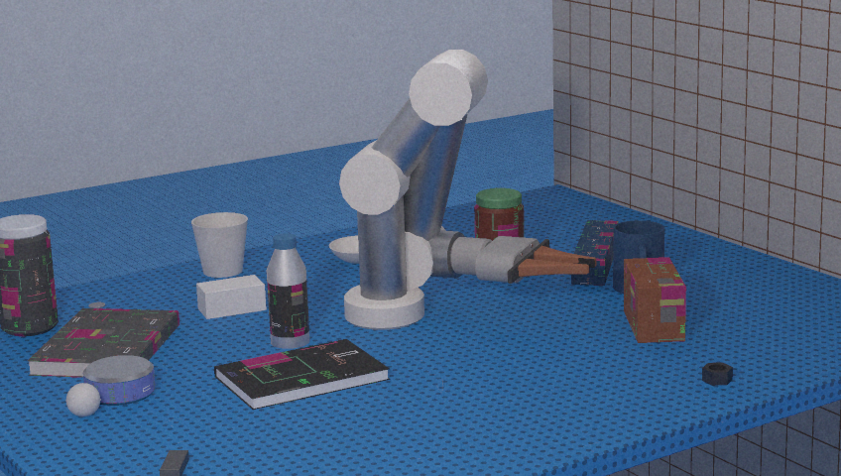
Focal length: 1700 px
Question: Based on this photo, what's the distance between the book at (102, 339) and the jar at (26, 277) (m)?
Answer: I get 0.15m.

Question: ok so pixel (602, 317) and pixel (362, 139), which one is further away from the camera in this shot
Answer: Farther: pixel (362, 139)

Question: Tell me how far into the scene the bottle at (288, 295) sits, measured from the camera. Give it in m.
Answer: Close to 2.18m.

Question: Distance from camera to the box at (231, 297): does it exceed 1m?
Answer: Yes

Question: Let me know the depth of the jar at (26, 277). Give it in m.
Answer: The depth is 2.25m.

